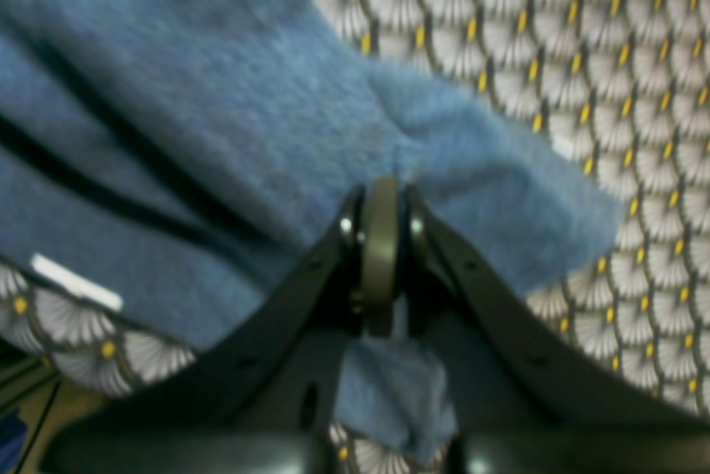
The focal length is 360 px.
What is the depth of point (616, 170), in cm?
20.5
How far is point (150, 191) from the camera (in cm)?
14.6
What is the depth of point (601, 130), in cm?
20.1
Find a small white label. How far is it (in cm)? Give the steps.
Pixel: (75, 284)
Opposite edges: (31, 261), (121, 308)
Apparent size = √((121 - 31)² + (308 - 261)²) = 102 px
Actual size ≈ 3.9 cm
Depth = focal length · actual size / apparent size = 360 · 3.9 / 102 = 13.8 cm
